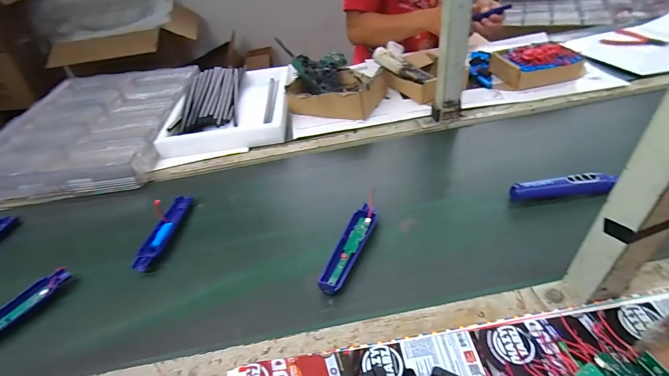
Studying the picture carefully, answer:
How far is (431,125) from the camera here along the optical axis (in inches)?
29.53

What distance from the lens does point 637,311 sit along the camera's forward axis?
0.38 metres

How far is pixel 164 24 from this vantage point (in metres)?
1.79

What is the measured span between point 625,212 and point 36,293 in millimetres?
765

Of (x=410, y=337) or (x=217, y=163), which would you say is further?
(x=217, y=163)

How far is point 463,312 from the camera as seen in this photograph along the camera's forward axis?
1.363 feet

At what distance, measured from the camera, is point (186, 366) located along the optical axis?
408 mm

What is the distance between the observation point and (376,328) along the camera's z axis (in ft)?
1.36

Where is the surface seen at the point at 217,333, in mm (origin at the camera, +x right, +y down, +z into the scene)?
(-210, 262, 604)

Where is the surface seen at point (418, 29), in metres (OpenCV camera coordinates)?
(0.255, -0.481, 1.023)

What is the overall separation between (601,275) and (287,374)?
36.1 cm

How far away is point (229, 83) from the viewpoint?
0.94m

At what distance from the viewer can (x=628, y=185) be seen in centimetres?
31.4

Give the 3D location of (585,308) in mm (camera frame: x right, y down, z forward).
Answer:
(288, 139, 386)

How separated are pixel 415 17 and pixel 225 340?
0.98 m

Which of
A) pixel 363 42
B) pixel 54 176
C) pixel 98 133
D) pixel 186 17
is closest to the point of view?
pixel 54 176

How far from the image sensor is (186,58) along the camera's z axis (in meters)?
2.01

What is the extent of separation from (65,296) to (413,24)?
3.474 feet

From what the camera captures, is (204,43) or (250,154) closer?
(250,154)

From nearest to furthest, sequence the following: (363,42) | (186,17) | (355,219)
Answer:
(355,219), (363,42), (186,17)

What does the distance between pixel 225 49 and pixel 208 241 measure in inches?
75.92

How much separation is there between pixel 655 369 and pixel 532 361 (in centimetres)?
10.0

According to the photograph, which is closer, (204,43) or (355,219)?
(355,219)
